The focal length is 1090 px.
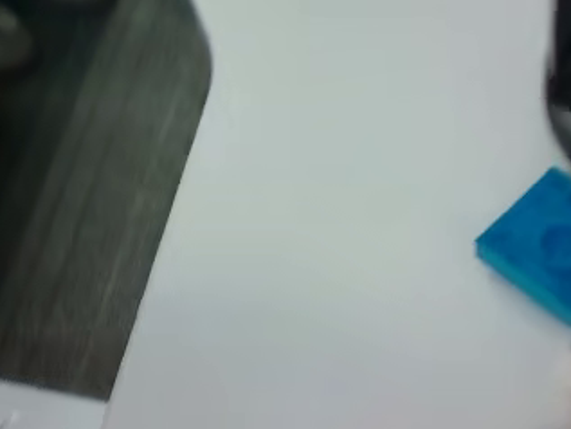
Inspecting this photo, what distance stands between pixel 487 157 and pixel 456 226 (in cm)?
2.4

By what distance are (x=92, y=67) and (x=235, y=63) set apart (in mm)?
952

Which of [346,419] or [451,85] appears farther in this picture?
[451,85]

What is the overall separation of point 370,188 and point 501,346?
2.37 inches

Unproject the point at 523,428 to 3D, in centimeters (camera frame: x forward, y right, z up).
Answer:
(28.5, 5.9, -5.3)

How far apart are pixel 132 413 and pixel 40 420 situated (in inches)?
17.52

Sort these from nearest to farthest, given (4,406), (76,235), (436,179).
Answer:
(436,179) → (4,406) → (76,235)

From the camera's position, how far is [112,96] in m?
1.25

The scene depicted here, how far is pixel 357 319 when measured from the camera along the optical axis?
0.30 meters

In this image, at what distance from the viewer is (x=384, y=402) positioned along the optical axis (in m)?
0.29

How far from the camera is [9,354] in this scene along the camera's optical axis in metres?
1.10

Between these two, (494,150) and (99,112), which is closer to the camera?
(494,150)

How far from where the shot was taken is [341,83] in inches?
13.61

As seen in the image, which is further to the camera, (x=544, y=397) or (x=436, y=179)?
(x=436, y=179)

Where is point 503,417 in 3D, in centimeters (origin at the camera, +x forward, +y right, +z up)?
(28.7, 5.5, -5.1)

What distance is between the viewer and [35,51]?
127.8cm

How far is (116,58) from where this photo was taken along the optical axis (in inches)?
50.32

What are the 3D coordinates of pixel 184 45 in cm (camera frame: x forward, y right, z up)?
(127.5, -11.9, 19.9)

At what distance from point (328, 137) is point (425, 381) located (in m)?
0.08

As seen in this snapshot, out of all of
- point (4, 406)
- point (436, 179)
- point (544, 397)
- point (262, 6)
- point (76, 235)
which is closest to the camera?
point (544, 397)

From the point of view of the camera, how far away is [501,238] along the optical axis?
29.8 centimetres

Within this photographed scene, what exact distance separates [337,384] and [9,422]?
0.48m

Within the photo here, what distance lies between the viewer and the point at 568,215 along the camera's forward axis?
29.8 centimetres
